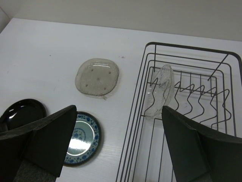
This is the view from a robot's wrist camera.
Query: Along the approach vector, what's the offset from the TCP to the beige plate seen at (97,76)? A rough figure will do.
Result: Roughly 28 cm.
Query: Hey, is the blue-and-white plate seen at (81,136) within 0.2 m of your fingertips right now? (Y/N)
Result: N
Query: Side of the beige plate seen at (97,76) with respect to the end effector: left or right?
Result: Confirmed: left.
